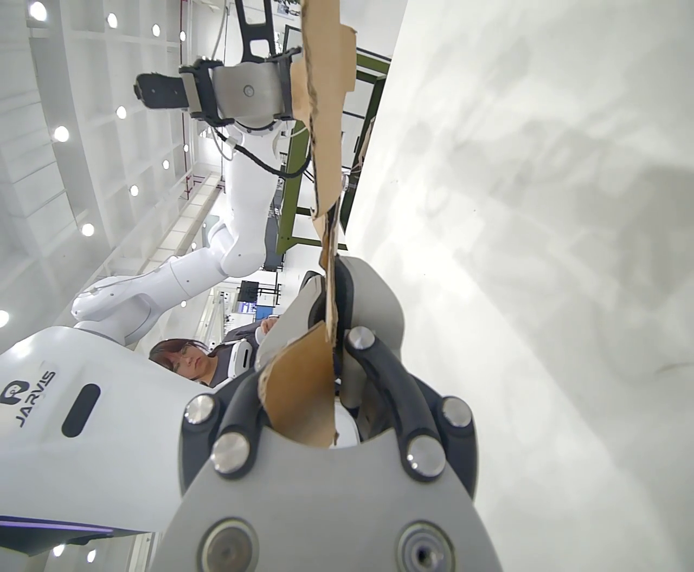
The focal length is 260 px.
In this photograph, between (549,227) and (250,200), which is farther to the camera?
(250,200)

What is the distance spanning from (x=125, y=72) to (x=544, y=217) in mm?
6961

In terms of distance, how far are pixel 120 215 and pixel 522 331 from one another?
21.611 feet

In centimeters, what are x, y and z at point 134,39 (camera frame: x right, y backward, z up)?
(-384.1, -441.1, 448.2)

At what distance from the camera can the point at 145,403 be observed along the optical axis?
0.36 metres

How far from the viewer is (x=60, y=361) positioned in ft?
1.06

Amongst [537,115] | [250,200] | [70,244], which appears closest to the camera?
[537,115]

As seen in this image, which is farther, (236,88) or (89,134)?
(89,134)

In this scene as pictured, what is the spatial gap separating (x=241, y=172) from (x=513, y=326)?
382 mm

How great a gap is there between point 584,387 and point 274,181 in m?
0.42

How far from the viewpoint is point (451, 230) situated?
320mm

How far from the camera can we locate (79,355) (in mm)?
346

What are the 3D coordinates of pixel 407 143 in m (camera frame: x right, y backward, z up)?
(0.124, -0.439, 0.228)

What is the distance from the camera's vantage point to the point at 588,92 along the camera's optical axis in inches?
6.66

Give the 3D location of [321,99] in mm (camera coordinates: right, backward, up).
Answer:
(-5, -77, 54)

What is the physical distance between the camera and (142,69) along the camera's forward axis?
478.5cm

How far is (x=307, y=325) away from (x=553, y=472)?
9.15 inches

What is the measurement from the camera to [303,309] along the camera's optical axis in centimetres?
10.4

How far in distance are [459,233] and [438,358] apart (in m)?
0.16

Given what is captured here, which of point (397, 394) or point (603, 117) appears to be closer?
point (397, 394)

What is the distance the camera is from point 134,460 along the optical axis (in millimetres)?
317

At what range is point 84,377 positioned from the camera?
1.074ft

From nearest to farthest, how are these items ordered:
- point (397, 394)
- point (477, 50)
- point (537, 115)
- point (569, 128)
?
point (397, 394) < point (569, 128) < point (537, 115) < point (477, 50)
